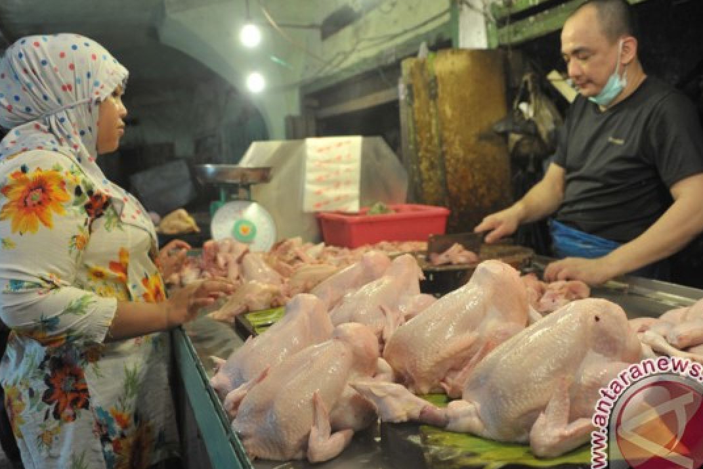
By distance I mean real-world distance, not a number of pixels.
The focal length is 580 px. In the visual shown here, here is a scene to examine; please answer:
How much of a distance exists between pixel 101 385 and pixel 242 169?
2.32 m

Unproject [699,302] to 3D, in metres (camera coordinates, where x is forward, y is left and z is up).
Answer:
(2.12, -1.28, -0.25)

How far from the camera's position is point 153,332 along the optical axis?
7.49 ft

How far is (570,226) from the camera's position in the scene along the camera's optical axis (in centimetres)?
381

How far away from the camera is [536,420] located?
1.27 metres

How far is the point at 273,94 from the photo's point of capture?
10183mm

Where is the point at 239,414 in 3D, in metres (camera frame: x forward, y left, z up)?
(1.51, 0.30, -0.47)

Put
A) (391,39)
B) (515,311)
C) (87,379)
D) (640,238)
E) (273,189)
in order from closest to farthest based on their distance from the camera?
(515,311)
(87,379)
(640,238)
(273,189)
(391,39)

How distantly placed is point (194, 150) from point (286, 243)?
45.8 ft

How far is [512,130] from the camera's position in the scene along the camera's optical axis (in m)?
4.74

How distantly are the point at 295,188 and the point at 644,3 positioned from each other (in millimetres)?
3002

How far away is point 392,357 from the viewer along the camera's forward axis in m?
1.68

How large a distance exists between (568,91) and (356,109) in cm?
398

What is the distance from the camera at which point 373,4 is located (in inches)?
304

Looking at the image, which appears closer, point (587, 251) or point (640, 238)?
point (640, 238)

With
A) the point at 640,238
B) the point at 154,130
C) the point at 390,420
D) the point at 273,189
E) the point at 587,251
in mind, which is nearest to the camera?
the point at 390,420

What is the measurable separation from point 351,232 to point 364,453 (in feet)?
9.43

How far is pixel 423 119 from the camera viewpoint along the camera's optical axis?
486cm

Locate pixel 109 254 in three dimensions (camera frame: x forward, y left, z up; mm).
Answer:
(2247, 948, -78)

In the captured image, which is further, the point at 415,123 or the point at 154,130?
the point at 154,130

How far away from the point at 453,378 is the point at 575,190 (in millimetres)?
2547

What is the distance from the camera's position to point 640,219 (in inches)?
135

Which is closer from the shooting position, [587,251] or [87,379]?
[87,379]
